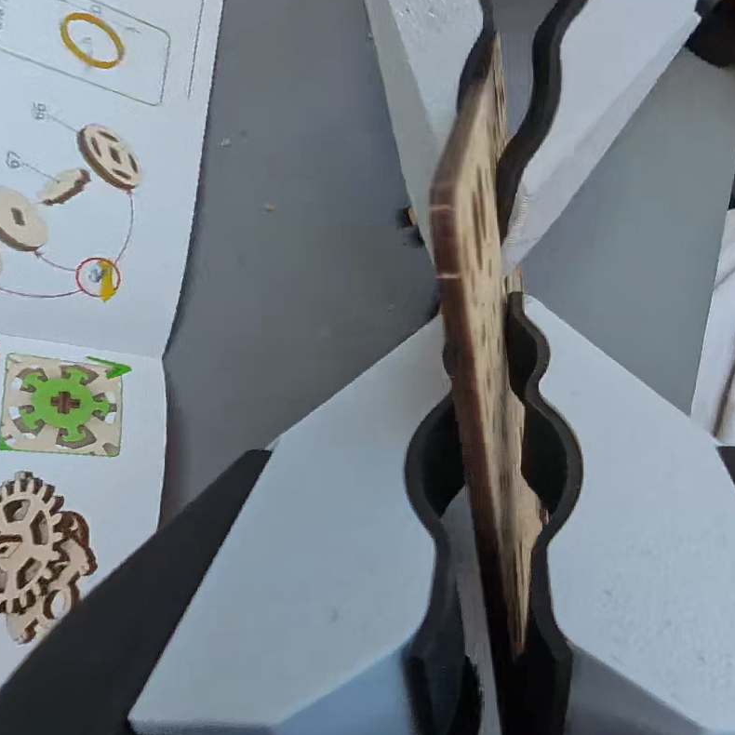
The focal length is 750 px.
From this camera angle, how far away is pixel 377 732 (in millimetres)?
71

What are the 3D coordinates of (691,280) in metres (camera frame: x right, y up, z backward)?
(0.160, 0.042, -0.341)

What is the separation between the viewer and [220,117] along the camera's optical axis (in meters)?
0.226

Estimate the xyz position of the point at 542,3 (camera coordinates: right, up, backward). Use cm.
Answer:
(7.2, 14.3, -28.9)

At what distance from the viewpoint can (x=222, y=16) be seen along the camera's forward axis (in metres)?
0.224

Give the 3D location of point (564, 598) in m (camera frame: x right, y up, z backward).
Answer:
(0.021, -0.023, -0.073)

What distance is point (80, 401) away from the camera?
19.8cm

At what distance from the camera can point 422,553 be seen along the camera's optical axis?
8.1 centimetres

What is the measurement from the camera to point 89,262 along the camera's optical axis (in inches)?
8.04

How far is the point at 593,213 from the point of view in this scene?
0.999 feet

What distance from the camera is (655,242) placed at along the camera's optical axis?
32.7 cm

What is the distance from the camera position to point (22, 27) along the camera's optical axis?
199 mm
